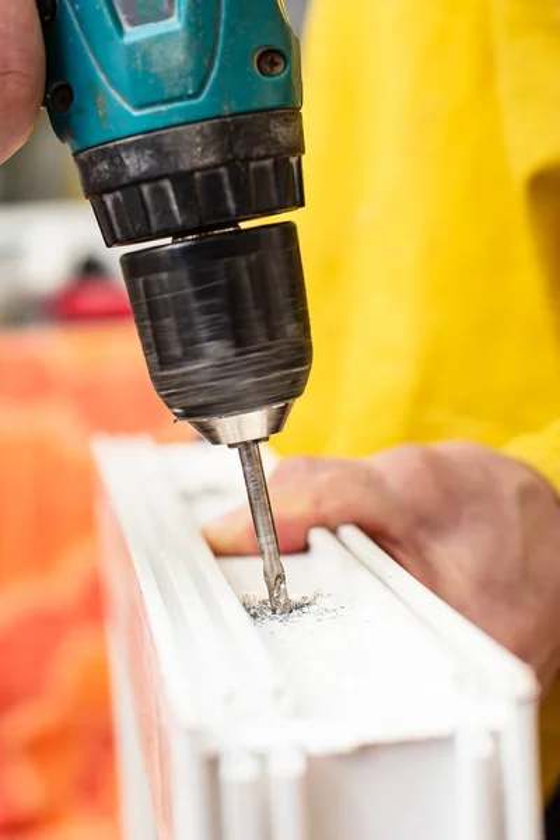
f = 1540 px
Q: distance camera the drill chuck
(Unit: meters) Digits only.
A: 0.34
Q: Determine the distance from the drill chuck near (223,321) to the surface at (406,606). (Unit: meters) Digits only.
A: 0.08
Q: What is the direct line distance between the drill bit near (265,527) and the surface at (90,102), in meters? Digits only.
A: 0.11
